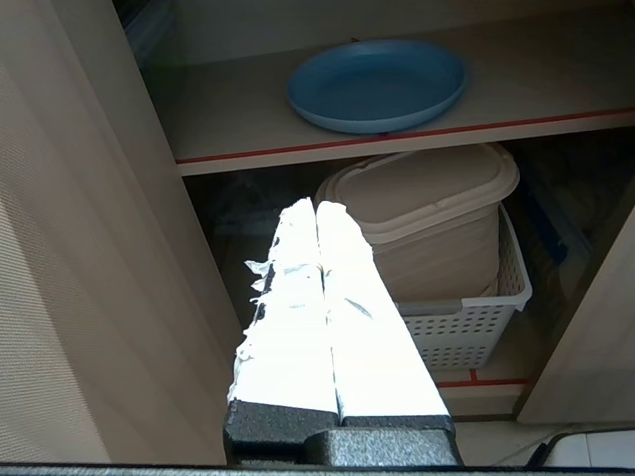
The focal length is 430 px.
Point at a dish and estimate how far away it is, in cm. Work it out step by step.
Location: (376, 85)
Opposite edges: (286, 87), (466, 87)
Size in the image = 466 - 286 = 180 px
Real size ≈ 19.4 cm
Distance from the camera = focal length × real size / size in the image = 430 × 19.4 / 180 = 46.3 cm
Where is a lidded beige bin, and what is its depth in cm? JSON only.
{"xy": [424, 205], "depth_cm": 49.2}
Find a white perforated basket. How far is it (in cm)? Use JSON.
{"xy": [470, 324], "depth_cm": 57.7}
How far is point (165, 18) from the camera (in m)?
0.52
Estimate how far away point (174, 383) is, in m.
0.40
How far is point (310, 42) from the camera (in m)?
0.63
